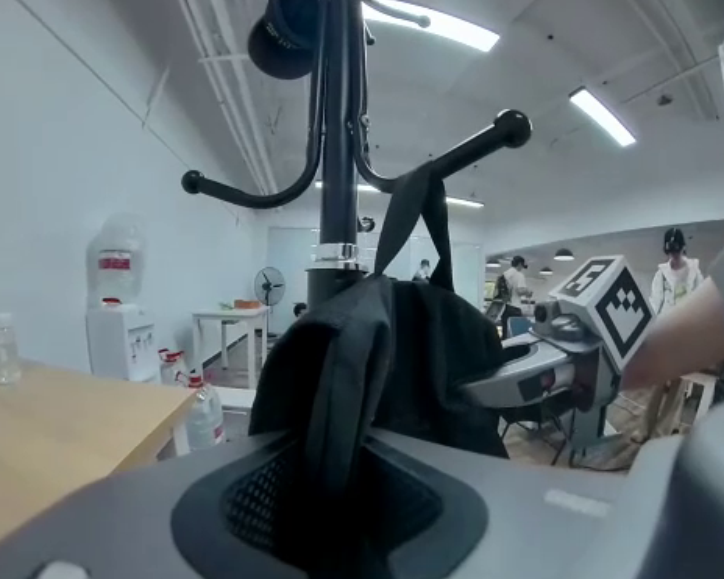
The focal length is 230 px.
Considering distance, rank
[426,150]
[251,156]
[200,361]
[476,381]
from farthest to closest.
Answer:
[426,150], [251,156], [200,361], [476,381]

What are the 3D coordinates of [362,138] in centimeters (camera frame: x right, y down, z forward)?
(0.4, -12.7, 18.5)

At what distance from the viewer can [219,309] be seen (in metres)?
1.770

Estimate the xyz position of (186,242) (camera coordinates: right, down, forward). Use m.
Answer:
(-1.620, -0.489, 1.830)

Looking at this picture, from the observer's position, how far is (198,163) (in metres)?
1.945

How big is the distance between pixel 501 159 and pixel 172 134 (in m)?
5.074

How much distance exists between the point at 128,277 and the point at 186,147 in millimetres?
1530

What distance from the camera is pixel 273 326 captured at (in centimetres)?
465.1

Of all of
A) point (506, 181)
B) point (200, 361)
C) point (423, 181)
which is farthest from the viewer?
point (506, 181)

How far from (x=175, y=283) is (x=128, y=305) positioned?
2.919 ft

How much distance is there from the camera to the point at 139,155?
1049mm

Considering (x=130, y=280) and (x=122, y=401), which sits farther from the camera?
(x=130, y=280)

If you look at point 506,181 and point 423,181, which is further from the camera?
point 506,181

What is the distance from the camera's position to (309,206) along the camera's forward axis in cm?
492.4

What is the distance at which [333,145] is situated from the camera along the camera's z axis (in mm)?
187

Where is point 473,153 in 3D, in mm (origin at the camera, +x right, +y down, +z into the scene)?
(68, -81, 131)

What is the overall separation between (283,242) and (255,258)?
27.00 inches

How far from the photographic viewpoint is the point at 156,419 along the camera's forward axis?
0.246 m

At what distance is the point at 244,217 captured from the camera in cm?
365.3

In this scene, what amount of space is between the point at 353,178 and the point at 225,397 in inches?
59.14

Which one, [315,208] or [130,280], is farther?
[315,208]

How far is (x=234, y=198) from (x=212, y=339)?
9.827ft

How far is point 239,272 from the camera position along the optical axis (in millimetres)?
3528
